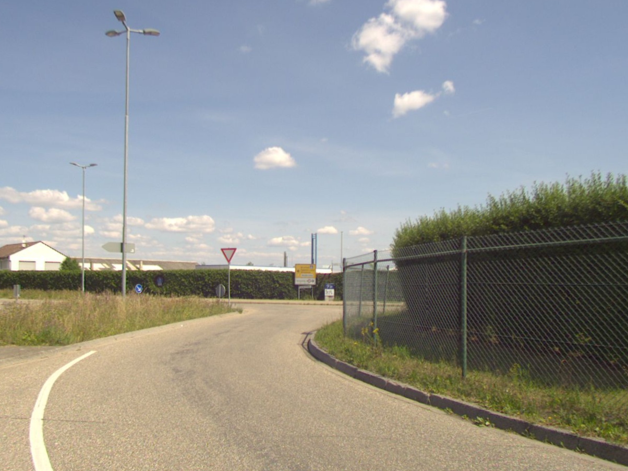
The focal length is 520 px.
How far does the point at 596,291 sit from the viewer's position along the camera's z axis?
792 cm

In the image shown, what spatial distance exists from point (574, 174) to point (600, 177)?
2.03ft

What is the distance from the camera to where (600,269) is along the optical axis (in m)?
7.83

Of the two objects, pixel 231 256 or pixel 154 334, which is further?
pixel 231 256

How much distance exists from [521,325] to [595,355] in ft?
3.98

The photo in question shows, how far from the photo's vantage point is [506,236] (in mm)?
9082

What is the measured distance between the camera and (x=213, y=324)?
695 inches

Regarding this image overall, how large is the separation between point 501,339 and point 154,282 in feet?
133

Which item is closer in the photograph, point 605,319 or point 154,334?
point 605,319

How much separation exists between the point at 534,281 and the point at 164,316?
37.0ft

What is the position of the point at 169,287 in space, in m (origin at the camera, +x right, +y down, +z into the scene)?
(-12.97, 4.50, 45.33)

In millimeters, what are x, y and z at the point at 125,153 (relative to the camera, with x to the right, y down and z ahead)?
(-6679, -2839, 17909)

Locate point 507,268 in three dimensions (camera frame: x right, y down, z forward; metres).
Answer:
(3.13, 0.54, 9.03)

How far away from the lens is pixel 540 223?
8.55 metres

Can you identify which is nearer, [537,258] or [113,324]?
[537,258]

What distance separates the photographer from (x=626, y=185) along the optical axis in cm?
758

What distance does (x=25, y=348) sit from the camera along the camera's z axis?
961 cm

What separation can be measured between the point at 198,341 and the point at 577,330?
27.1 ft

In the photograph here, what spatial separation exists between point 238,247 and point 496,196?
57.7 ft

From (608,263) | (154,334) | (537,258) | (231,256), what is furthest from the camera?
(231,256)

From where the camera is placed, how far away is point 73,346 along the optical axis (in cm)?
1030

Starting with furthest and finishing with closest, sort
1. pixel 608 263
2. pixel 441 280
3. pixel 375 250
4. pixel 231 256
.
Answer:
pixel 231 256 → pixel 441 280 → pixel 375 250 → pixel 608 263

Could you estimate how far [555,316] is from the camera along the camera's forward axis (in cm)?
853
